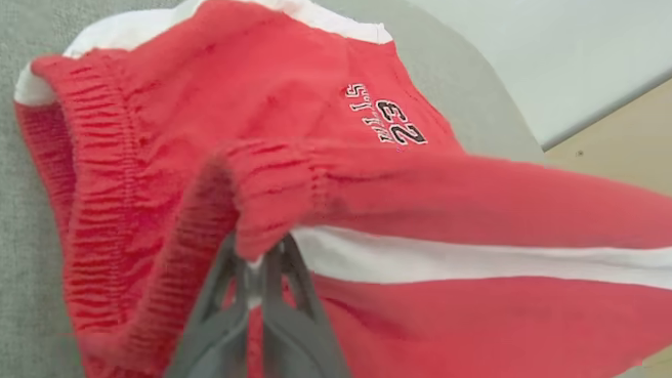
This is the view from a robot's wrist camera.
In the depth comparison of the spot at pixel column 88, row 270 and the spot at pixel column 306, row 19, the closer one is the spot at pixel column 88, row 270.
The distance from the camera to the spot at pixel column 543, row 36 exceeds that to the spot at pixel column 376, row 90 by 69 centimetres.
Between the spot at pixel column 87, row 71 and the spot at pixel column 651, row 52, the nearer to the camera turns out to be the spot at pixel column 87, row 71.
The straight-line distance between the spot at pixel column 87, row 71 and the spot at pixel column 88, row 270 is 7 centimetres.
The scene depth at the spot at pixel column 33, row 32 is 18 centimetres.
Measured point to point, the spot at pixel column 651, row 52 and the spot at pixel column 376, row 90 are 111 centimetres apart.
